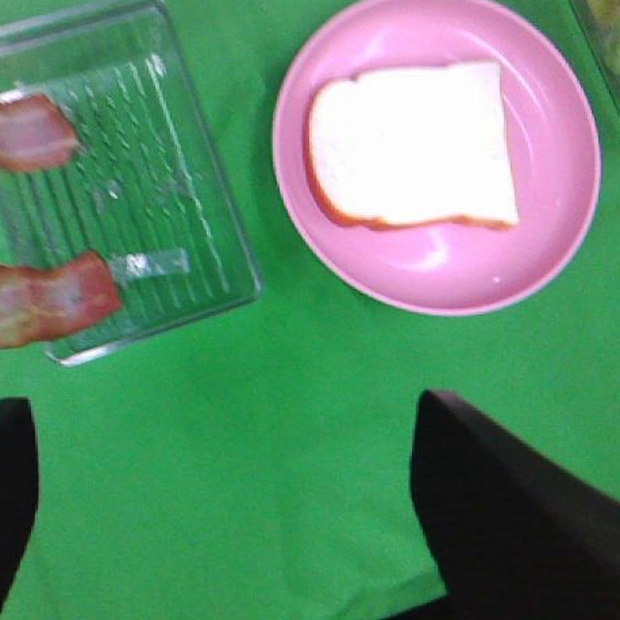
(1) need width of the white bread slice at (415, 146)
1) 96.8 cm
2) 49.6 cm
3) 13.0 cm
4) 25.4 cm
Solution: 3) 13.0 cm
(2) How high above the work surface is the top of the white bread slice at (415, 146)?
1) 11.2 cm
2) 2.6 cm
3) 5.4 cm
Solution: 2) 2.6 cm
